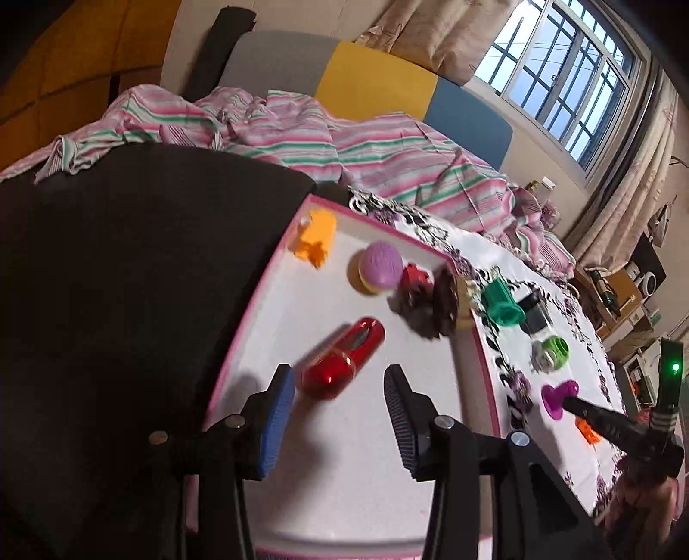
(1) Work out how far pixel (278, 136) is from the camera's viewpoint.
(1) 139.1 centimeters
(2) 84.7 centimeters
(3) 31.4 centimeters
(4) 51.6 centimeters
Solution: (4)
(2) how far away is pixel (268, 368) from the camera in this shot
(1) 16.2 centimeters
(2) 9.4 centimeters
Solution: (1)
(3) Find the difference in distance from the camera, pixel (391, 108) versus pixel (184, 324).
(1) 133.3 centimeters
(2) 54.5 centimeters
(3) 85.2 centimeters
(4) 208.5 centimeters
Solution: (2)
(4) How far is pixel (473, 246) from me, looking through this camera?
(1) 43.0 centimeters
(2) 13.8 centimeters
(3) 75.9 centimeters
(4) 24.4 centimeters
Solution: (1)
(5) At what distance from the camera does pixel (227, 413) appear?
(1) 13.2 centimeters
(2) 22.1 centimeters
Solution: (1)
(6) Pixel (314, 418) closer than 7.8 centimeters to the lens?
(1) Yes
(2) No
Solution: (2)
